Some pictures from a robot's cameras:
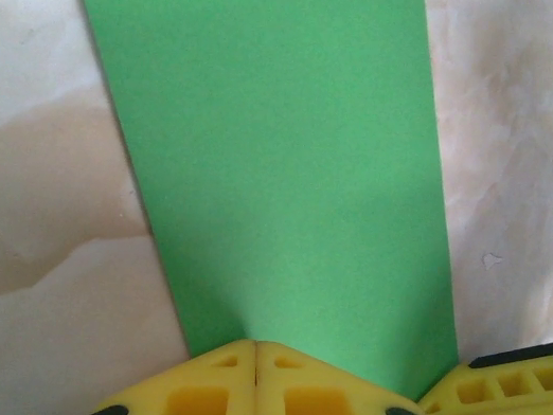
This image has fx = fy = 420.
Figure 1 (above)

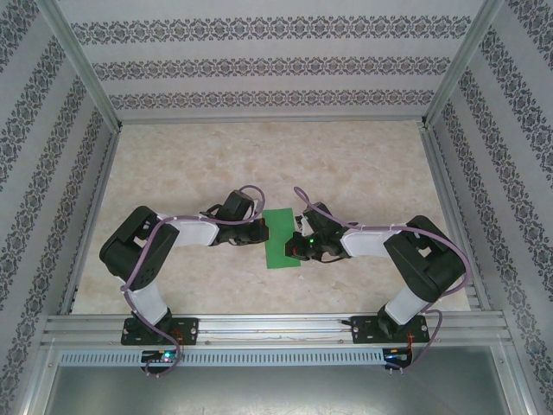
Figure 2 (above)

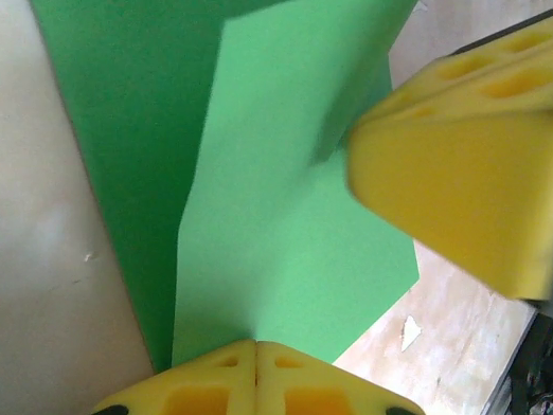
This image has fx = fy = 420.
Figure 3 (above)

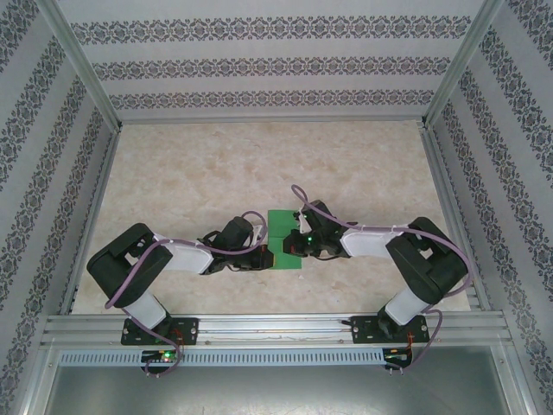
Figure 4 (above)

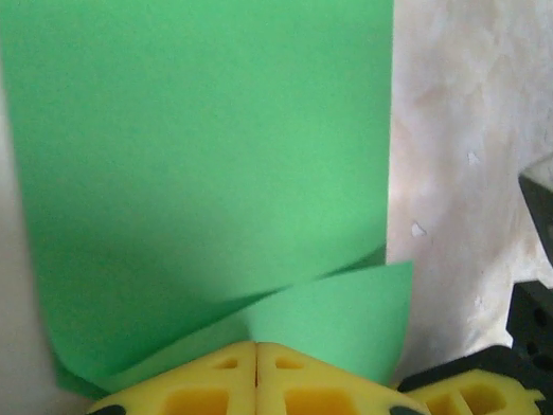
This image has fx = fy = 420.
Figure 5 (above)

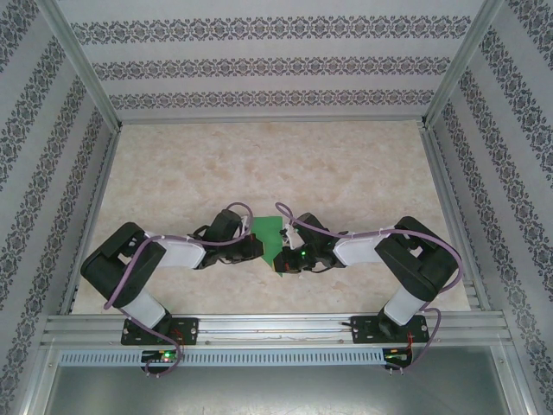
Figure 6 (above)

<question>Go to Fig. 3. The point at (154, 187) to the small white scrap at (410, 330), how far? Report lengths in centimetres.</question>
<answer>12.5</answer>
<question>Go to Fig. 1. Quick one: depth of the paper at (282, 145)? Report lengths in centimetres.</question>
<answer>9.6</answer>
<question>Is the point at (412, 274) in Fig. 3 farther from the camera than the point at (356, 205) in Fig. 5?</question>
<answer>Yes.</answer>
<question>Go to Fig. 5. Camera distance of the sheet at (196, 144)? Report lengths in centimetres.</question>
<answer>7.9</answer>
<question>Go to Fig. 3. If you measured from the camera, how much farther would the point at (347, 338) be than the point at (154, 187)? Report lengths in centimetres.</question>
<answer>5.3</answer>
